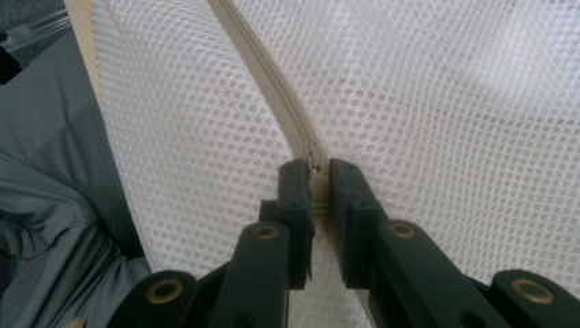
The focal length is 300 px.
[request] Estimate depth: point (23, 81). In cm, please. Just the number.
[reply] 25.9
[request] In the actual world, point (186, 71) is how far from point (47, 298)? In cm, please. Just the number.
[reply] 20.6
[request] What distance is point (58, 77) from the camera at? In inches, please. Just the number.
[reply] 10.2
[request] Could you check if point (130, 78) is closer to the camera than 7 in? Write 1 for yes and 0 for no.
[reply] 1
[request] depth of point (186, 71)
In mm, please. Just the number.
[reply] 113
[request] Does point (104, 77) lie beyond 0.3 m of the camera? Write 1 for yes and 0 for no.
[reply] 0
